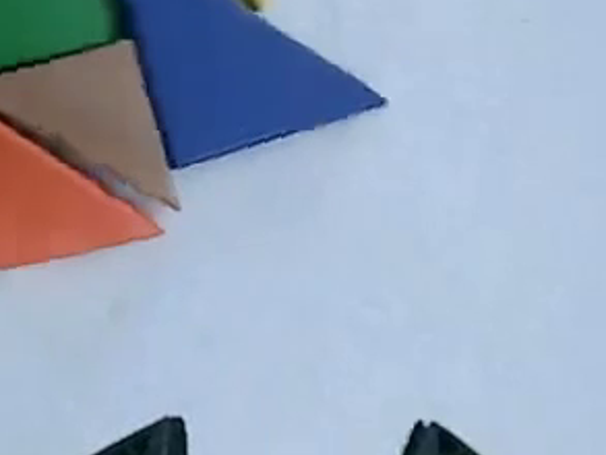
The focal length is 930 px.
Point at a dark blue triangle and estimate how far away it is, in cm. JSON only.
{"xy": [230, 83], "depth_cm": 18.3}
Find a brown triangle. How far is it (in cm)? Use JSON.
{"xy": [83, 104], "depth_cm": 17.4}
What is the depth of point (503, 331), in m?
0.206
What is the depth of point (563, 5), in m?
0.195
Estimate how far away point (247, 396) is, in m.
0.202
